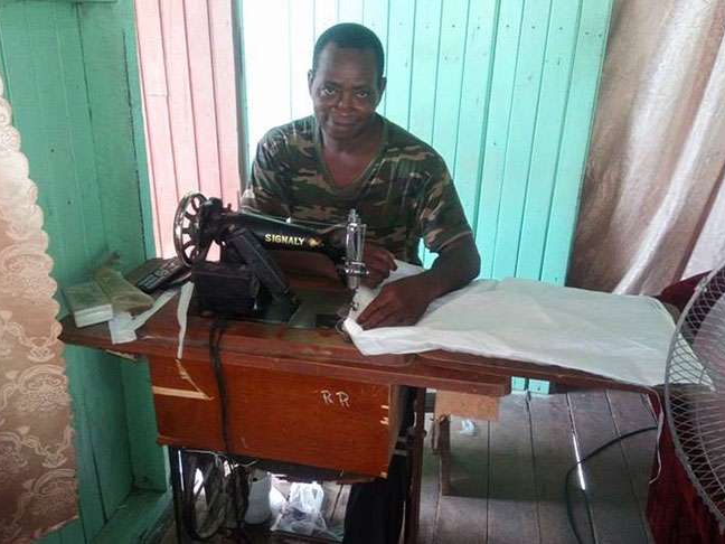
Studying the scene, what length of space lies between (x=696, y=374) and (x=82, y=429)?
4.35 ft

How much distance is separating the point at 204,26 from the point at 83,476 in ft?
5.27

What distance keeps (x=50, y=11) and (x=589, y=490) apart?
6.70ft

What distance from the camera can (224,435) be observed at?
1340 mm

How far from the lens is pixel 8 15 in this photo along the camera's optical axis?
1.20 meters

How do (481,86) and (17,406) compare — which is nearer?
(17,406)

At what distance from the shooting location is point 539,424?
2527mm

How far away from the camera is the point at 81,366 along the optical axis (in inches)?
60.6

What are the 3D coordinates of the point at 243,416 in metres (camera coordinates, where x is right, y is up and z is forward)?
(-0.24, -0.29, 1.32)

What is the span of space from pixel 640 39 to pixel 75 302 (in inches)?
85.0

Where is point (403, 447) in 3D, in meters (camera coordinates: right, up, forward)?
(0.09, -0.40, 1.50)

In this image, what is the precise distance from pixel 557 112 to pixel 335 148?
98 centimetres

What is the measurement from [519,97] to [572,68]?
19 centimetres

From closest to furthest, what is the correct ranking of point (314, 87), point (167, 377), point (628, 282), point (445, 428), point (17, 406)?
1. point (17, 406)
2. point (167, 377)
3. point (314, 87)
4. point (445, 428)
5. point (628, 282)

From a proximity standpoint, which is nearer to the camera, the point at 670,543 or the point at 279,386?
the point at 279,386

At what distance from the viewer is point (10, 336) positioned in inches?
41.7

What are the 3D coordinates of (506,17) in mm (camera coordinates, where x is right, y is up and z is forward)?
(474, 839, 2193)

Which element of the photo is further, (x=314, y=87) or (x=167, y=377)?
(x=314, y=87)

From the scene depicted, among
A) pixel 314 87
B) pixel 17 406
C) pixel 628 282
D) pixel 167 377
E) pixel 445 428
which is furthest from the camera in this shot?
pixel 628 282

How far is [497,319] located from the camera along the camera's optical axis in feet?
4.06

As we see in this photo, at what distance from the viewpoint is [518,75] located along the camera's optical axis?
225 centimetres

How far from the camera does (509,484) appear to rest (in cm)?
222

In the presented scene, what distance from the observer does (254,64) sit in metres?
2.42
